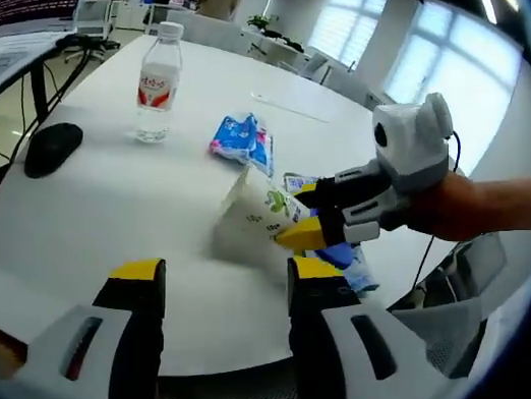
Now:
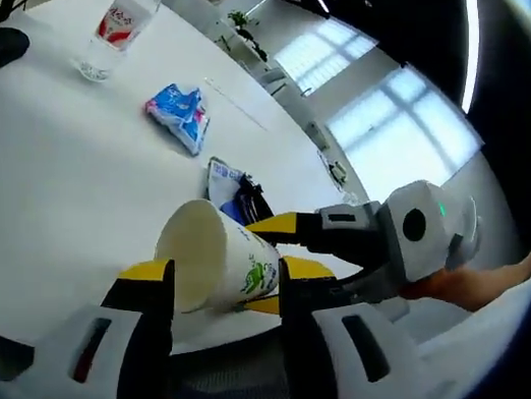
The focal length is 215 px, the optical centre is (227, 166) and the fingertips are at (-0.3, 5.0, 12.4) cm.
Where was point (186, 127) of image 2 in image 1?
[253, 154]
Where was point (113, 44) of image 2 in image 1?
[158, 107]
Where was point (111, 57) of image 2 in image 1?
[161, 118]
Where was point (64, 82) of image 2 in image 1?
[127, 153]
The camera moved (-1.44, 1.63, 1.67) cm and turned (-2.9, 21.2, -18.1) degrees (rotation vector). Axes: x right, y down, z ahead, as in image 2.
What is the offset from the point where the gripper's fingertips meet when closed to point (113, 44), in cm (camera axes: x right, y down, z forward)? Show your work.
In image 1: (158, 107)
Lens distortion: too large to triangulate
Estimated depth: about 19.9 cm
Right of the camera: about -13.5 cm
Down from the camera: about -14.4 cm
Offset = (right, down, depth) - fingertips = (-13.5, -14.4, 19.9) - (-0.3, 5.0, 12.4) = (-13.2, -19.4, 7.5) cm
Between the fingers? no
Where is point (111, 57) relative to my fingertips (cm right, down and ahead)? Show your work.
In image 1: (161, 118)
Lens distortion: too large to triangulate
Estimated depth: about 21.4 cm
Right of the camera: about -14.4 cm
Down from the camera: about -13.5 cm
Offset = (right, down, depth) - fingertips = (-14.4, -13.5, 21.4) - (-0.3, 5.0, 12.4) = (-14.1, -18.5, 9.0) cm
Between the fingers? no
